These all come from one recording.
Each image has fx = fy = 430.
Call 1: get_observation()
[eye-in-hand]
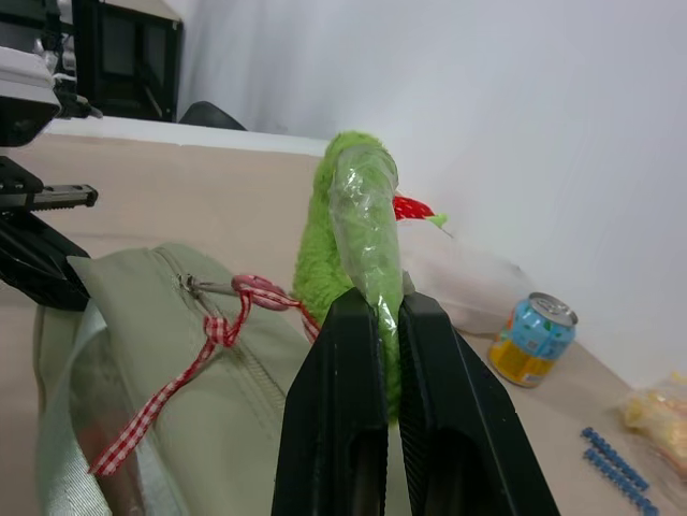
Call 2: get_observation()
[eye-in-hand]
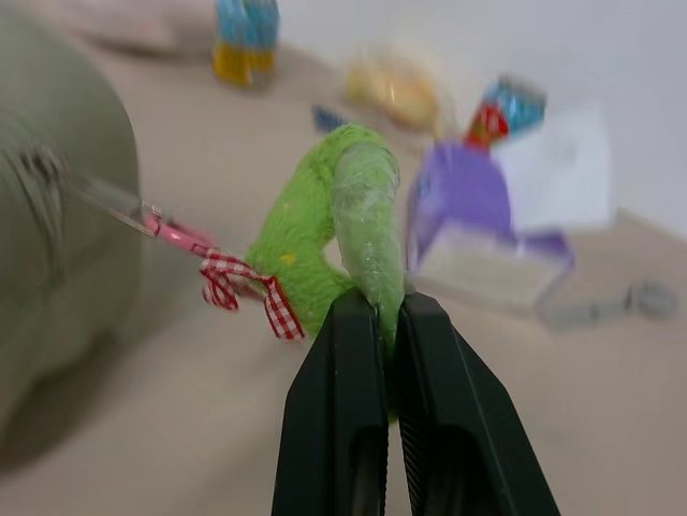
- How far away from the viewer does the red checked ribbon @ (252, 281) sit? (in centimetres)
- 12.6 centimetres
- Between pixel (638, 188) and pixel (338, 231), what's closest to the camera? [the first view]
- Pixel (338, 231)
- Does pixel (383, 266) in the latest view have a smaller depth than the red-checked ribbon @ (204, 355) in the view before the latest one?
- Yes
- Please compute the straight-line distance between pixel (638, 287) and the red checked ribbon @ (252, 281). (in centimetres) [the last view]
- 37.1 centimetres
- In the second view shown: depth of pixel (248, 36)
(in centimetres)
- 41.8 centimetres
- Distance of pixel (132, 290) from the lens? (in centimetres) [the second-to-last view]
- 18.0 centimetres
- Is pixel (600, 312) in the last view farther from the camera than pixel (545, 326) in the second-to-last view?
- No
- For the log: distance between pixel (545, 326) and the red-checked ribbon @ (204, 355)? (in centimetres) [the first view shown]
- 36.4 centimetres
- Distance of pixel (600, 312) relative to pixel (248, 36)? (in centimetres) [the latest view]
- 40.4 centimetres
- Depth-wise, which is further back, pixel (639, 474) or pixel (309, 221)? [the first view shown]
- Pixel (639, 474)
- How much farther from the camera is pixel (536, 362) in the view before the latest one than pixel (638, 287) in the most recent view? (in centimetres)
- 6.6 centimetres
